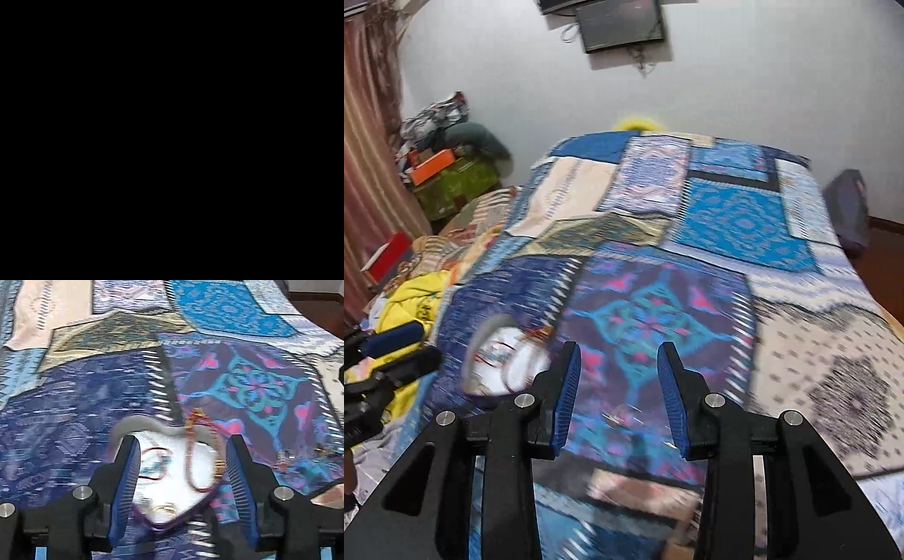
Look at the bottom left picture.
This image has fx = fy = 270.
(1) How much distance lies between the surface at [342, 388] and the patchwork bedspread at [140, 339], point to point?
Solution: The vector from the surface at [342, 388] to the patchwork bedspread at [140, 339] has a length of 11.1 inches.
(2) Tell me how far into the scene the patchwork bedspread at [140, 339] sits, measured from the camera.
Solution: From the viewpoint of this photo, the patchwork bedspread at [140, 339] is 13.1 inches away.
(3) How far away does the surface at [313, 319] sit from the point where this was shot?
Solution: The z-distance from the camera to the surface at [313, 319] is 62.3 inches.
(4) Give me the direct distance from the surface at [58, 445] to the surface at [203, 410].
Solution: The surface at [58, 445] and the surface at [203, 410] are 5.8 inches apart.
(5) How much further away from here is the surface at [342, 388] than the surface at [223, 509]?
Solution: In this image, the surface at [342, 388] is behind the surface at [223, 509] by roughly 3.4 inches.
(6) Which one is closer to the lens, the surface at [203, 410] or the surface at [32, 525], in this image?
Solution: Measured from the camera, the closer of the surface at [203, 410] and the surface at [32, 525] is the surface at [32, 525].
